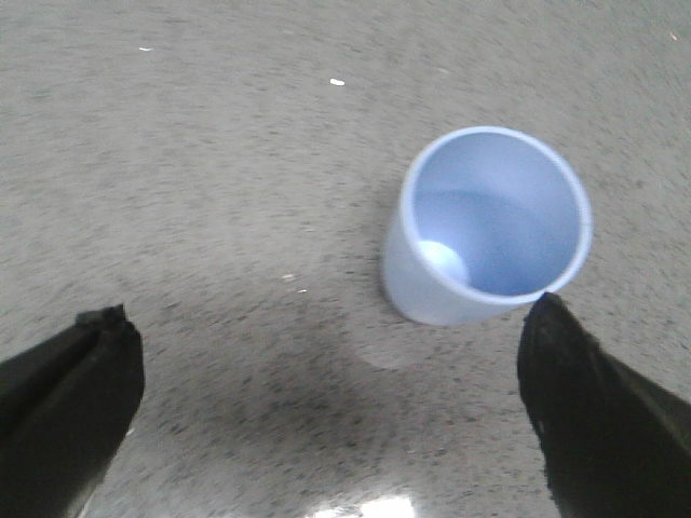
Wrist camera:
[request] Give me the range from the camera to the spot at (10, 86). No need to be exact.
[reply] 33 cm.
[request] How far is the spot at (561, 328) from the spot at (10, 86)? No need to be exact.
[reply] 36 cm.
[request] how far away is the spot at (515, 118) from the camera in this shot
No need to be exact.
[reply] 36 cm.
[request] Report the depth value at the spot at (460, 243). No need to be exact.
[reply] 30 cm.
[request] What distance separates the spot at (561, 328) from the camera? No need to be exact.
[reply] 9 cm.
